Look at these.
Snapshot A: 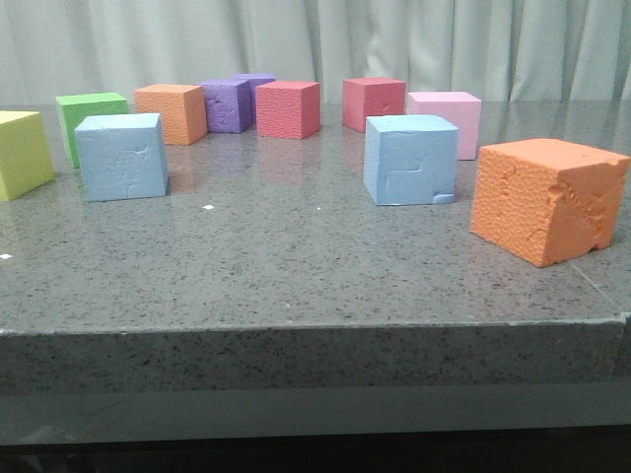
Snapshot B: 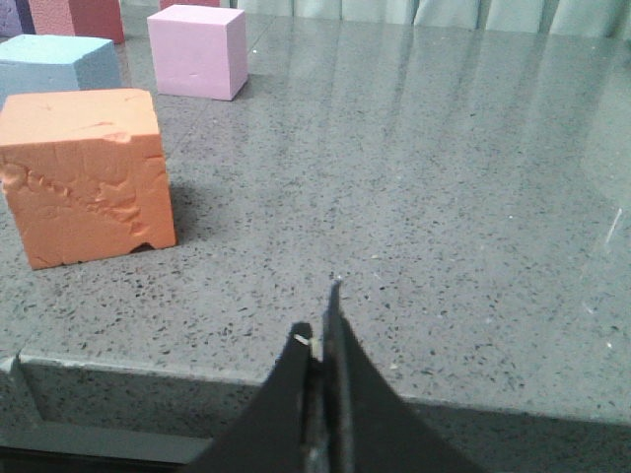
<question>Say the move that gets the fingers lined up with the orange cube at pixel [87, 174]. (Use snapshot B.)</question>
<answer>0.097 meters left and 0.019 meters up in the end effector's frame.</answer>
